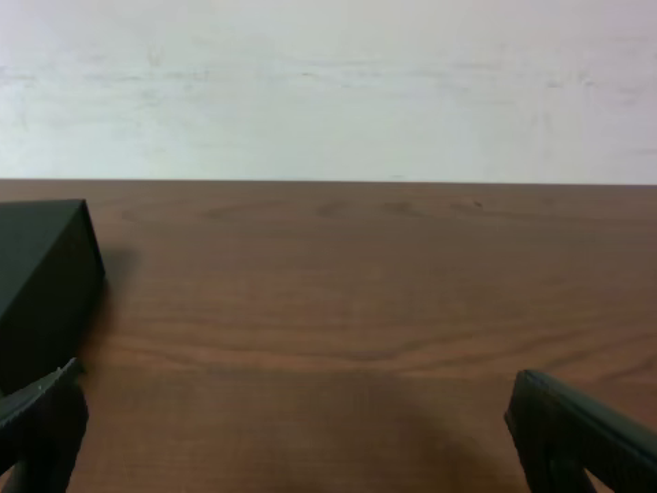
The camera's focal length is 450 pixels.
What is the direct line distance between the point at (511, 473) and the point at (590, 370)?
A. 7.3 cm
B. 11.7 cm
B.
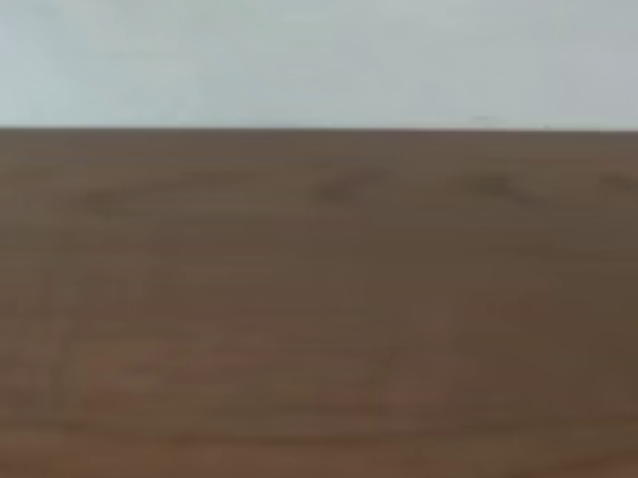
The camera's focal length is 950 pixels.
What is the direct line distance between the point at (552, 345) and the point at (158, 222)?
A. 39.5 cm
B. 21.6 cm
B.
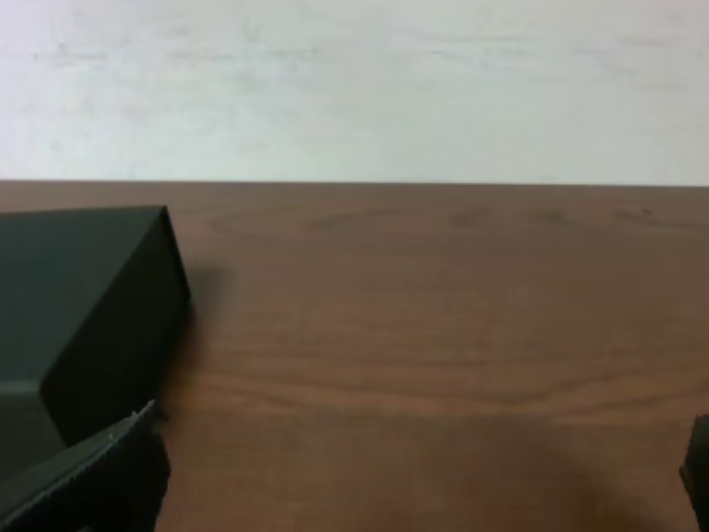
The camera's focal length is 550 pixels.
What is the direct line distance between the point at (409, 477) and the point at (305, 155)?
A. 62.2 cm
B. 139.7 cm
C. 93.2 cm
D. 41.5 cm
D.
